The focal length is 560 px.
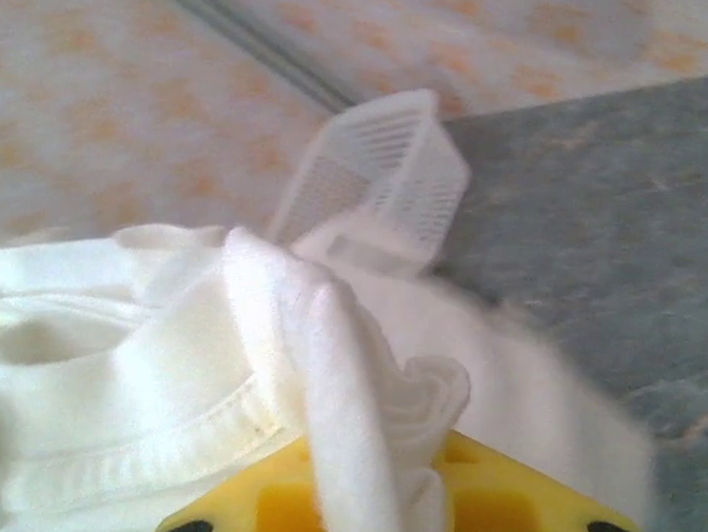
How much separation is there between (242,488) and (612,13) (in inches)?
18.22

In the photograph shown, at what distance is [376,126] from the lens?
26.56 inches

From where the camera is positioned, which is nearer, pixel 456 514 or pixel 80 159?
pixel 456 514

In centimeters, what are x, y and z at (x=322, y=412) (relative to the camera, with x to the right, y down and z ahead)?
(-0.4, 1.8, 6.9)

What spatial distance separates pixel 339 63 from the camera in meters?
0.69

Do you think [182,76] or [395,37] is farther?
[182,76]

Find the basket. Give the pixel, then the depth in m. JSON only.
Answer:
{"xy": [369, 173], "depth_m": 0.773}

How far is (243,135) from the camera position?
28.07 inches

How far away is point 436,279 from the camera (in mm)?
589

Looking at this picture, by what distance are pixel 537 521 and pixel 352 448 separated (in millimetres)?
23

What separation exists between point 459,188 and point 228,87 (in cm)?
31.6

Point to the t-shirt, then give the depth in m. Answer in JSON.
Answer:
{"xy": [348, 396], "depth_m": 0.070}

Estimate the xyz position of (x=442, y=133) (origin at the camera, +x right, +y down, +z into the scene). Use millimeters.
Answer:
(91, -136, 563)

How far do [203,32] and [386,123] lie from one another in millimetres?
247

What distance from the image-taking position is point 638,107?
468 mm

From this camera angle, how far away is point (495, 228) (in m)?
0.55

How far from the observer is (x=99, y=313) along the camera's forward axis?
15.8cm

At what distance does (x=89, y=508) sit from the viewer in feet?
0.45

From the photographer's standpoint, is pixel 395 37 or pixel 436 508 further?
pixel 395 37
